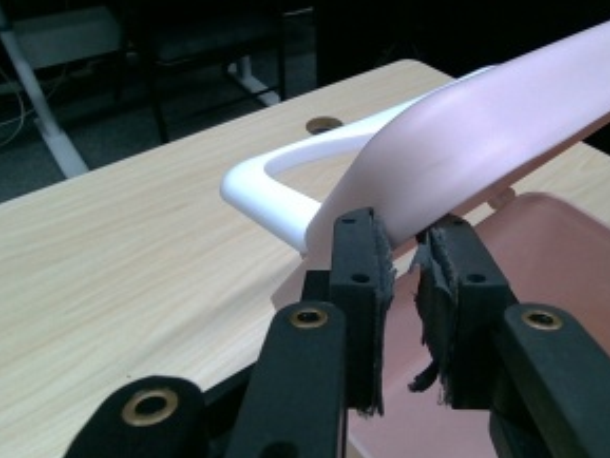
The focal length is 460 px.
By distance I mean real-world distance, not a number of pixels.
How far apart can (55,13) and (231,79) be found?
0.68m

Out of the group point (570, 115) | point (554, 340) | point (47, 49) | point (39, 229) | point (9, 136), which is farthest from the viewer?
point (9, 136)

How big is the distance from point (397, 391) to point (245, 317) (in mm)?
137

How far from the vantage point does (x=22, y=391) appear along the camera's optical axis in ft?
1.15

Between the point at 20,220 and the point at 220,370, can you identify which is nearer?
the point at 220,370

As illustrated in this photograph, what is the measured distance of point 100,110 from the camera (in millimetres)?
1845

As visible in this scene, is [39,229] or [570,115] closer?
[570,115]

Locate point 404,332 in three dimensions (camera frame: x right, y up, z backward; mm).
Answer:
(70, -73, -316)

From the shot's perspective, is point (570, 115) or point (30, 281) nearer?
point (570, 115)

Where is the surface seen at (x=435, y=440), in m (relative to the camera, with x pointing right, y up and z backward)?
(0.091, -0.146, -0.308)

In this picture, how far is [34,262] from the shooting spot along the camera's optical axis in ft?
1.44

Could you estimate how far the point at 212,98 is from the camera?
1917 mm

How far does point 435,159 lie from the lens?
90 mm

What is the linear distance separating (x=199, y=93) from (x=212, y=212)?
5.227 feet

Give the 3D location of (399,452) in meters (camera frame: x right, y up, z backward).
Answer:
(0.064, -0.151, -0.304)

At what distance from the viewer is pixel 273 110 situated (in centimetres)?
62.6

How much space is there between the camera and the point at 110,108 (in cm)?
185.4

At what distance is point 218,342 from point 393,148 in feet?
1.01

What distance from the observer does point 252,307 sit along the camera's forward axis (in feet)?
1.30

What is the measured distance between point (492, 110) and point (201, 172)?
471mm

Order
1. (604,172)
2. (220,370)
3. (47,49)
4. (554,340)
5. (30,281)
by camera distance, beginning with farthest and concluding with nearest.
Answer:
(47,49) → (604,172) → (30,281) → (220,370) → (554,340)

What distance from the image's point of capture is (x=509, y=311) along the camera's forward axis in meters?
0.07
